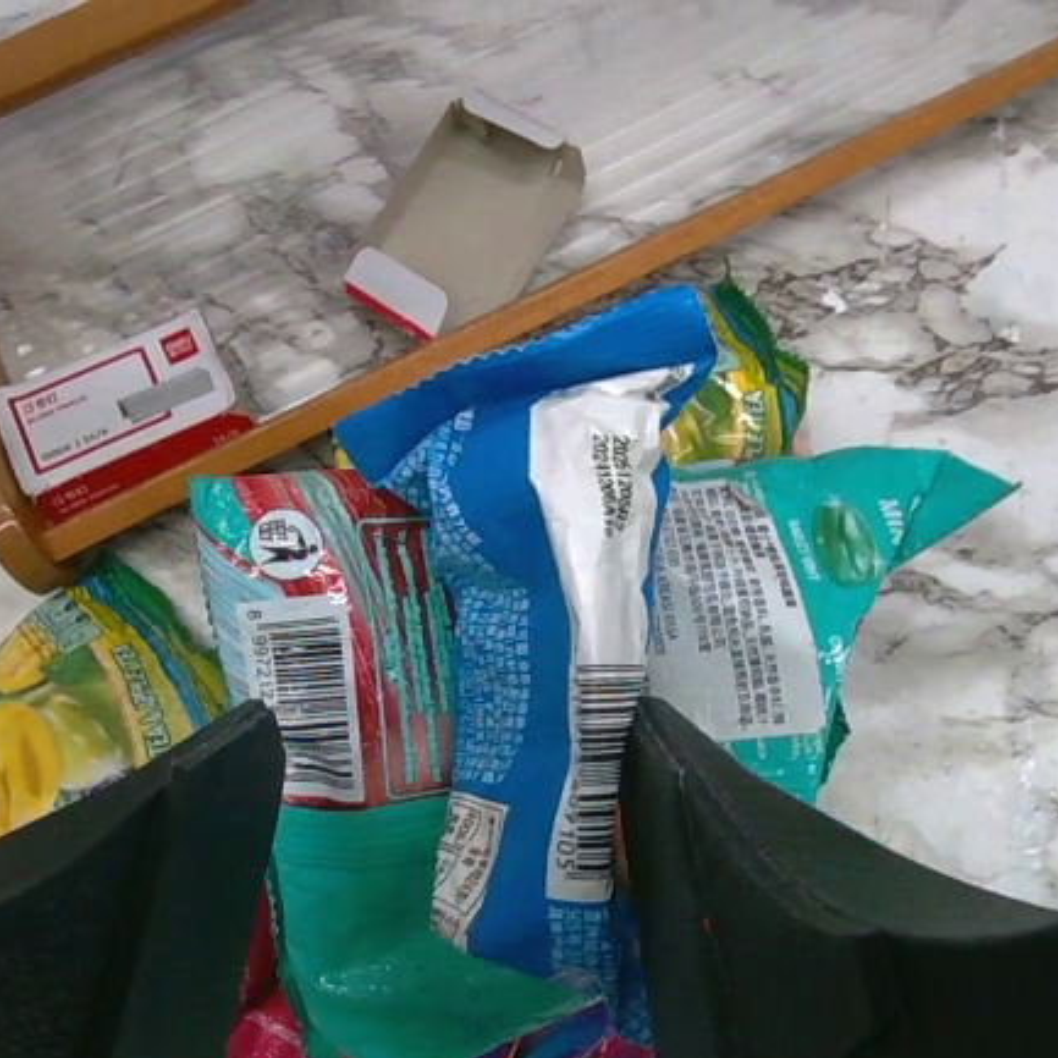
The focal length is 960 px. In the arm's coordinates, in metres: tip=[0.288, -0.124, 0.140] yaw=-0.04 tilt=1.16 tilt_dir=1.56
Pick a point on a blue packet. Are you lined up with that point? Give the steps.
Blue packet: pixel (519, 612)
Where the gripper would land if it went straight down: (446, 718)
Gap right in the picture ≈ 0.011 m
Gap up in the picture ≈ 0.013 m
Picture right, in the arm's axes = (cos(yaw), sin(yaw)) = (cos(-0.04), sin(-0.04)) = (0.999, -0.040)
Picture up, in the arm's axes = (-sin(yaw), cos(yaw)) = (0.040, 0.999)
Move = gap right · picture right + gap up · picture up = 0.011 · (0.999, -0.040) + 0.013 · (0.040, 0.999) = (0.012, 0.013) m
Target = tip + move = (0.288, -0.124) + (0.012, 0.013) = (0.300, -0.111) m
Length of the move = √(0.012² + 0.013²) = 0.018 m
Lined up (within 0.02 m)? 0.018 < 0.02, so yes
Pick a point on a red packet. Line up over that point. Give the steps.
Red packet: pixel (301, 658)
Where the gripper would land if it went straight down: (446, 718)
Gap right in the picture ≈ -0.024 m
Gap up in the picture ≈ 0.011 m
Picture right, in the arm's axes = (cos(yaw), sin(yaw)) = (cos(-0.04), sin(-0.04)) = (0.999, -0.040)
Picture up, in the arm's axes = (-sin(yaw), cos(yaw)) = (0.040, 0.999)
Move = gap right · picture right + gap up · picture up = -0.024 · (0.999, -0.040) + 0.011 · (0.040, 0.999) = (-0.024, 0.012) m
Target = tip + move = (0.288, -0.124) + (-0.024, 0.012) = (0.264, -0.112) m
Length of the move = √((-0.024)² + 0.012²) = 0.027 m
Lined up before the move (within 0.02 m)? 0.027 ≥ 0.02, so no
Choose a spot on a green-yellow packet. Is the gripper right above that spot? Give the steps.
Green-yellow packet: pixel (8, 770)
Where the gripper would land if it went straight down: (446, 718)
Gap right in the picture ≈ -0.114 m
Gap up in the picture ≈ 0.002 m
Picture right, in the arm's axes = (cos(yaw), sin(yaw)) = (cos(-0.04), sin(-0.04)) = (0.999, -0.040)
Picture up, in the arm's axes = (-sin(yaw), cos(yaw)) = (0.040, 0.999)
Move = gap right · picture right + gap up · picture up = -0.114 · (0.999, -0.040) + 0.002 · (0.040, 0.999) = (-0.114, 0.007) m
Target = tip + move = (0.288, -0.124) + (-0.114, 0.007) = (0.174, -0.117) m
Length of the move = √((-0.114)² + 0.007²) = 0.114 m
Lined up (within 0.02 m)? 0.114 ≥ 0.02, so no
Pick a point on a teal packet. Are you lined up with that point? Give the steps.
Teal packet: pixel (780, 572)
Where the gripper would land if it went straight down: (446, 718)
Gap right in the picture ≈ 0.056 m
Gap up in the picture ≈ 0.026 m
Picture right, in the arm's axes = (cos(yaw), sin(yaw)) = (cos(-0.04), sin(-0.04)) = (0.999, -0.040)
Picture up, in the arm's axes = (-sin(yaw), cos(yaw)) = (0.040, 0.999)
Move = gap right · picture right + gap up · picture up = 0.056 · (0.999, -0.040) + 0.026 · (0.040, 0.999) = (0.057, 0.024) m
Target = tip + move = (0.288, -0.124) + (0.057, 0.024) = (0.345, -0.100) m
Length of the move = √(0.057² + 0.024²) = 0.062 m
Lined up (within 0.02 m)? 0.062 ≥ 0.02, so no
